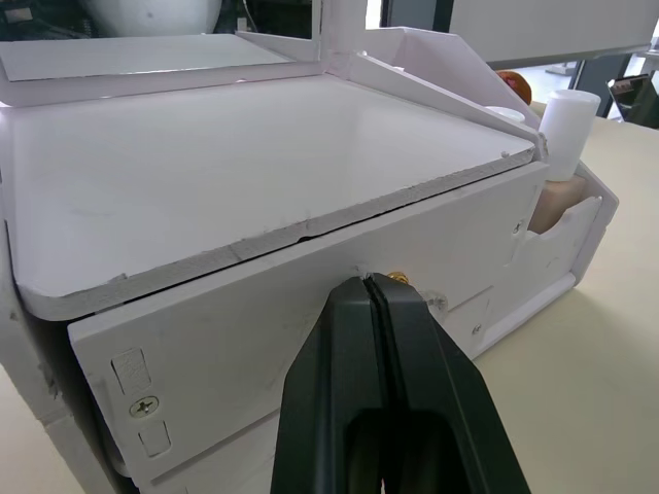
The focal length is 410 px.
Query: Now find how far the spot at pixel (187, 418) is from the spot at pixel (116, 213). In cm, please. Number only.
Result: 4.9
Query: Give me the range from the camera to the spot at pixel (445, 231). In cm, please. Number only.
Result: 11.8
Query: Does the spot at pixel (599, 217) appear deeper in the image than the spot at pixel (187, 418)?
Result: yes
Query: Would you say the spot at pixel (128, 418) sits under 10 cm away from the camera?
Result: yes
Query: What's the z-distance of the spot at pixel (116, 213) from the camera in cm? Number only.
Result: 8.8
